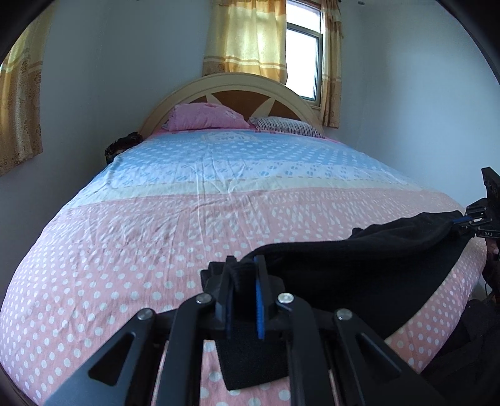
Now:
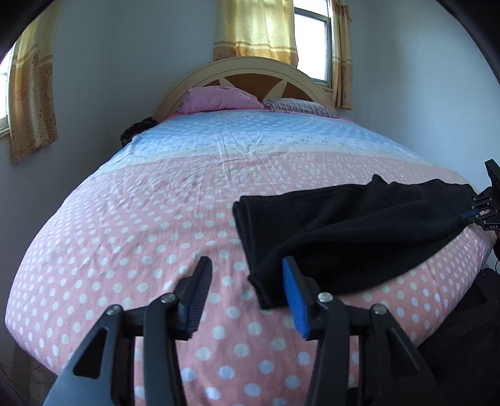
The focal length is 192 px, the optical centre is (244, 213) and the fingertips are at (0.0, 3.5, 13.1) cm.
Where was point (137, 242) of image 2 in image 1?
[109, 311]
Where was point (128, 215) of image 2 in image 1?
[100, 274]
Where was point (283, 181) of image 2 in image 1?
[260, 234]
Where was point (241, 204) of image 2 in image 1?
[208, 274]
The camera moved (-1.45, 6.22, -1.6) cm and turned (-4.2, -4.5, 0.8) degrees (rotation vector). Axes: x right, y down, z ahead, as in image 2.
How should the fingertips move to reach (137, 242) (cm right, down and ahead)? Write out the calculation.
Same point in image 1: (109, 311)
Lens distortion: too large to triangulate
Depth ≈ 17.5 cm
Right of the camera ≈ -11.1 cm
Down from the camera ≈ 3.0 cm
Offset = (right, down, depth) - fingertips = (-11.1, 3.0, 17.5) - (0.0, 3.5, 13.1) = (-11.1, -0.5, 4.4) cm
Would the fingertips close on that exact spot? no
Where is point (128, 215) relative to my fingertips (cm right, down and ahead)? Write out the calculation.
Same point in image 1: (100, 274)
Lens distortion: too large to triangulate
Depth ≈ 21.3 cm
Right of the camera ≈ -14.8 cm
Down from the camera ≈ 0.2 cm
Offset = (right, down, depth) - fingertips = (-14.8, 0.2, 21.3) - (0.0, 3.5, 13.1) = (-14.8, -3.3, 8.2) cm
Would the fingertips close on that exact spot? no
